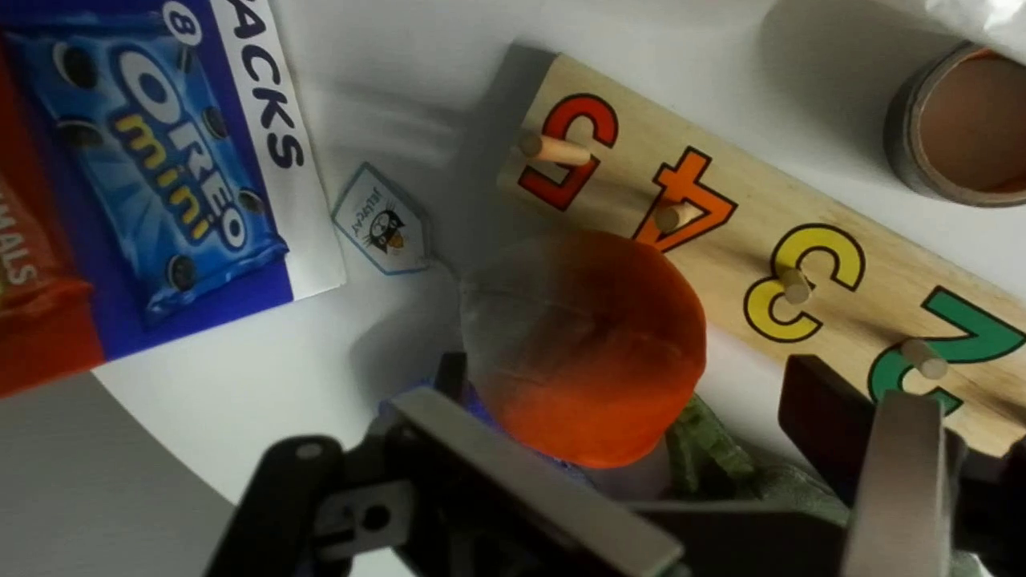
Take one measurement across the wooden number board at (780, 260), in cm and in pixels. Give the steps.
True span ~ 5.4 cm
Edges: (739, 337), (818, 192)
Span in pixels = sqrt((818 - 739)**2 + (337 - 192)**2) = 165 px
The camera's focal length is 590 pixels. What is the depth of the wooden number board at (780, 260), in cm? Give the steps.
Depth = focal length * true span / span in pixels = 590 * 5.4 / 165 = 19.3 cm
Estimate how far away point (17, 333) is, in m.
0.151
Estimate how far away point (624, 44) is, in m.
0.207
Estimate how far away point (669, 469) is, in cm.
22.7
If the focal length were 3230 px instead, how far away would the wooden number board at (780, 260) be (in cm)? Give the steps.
Depth = focal length * true span / span in pixels = 3230 * 5.4 / 165 = 105.7 cm
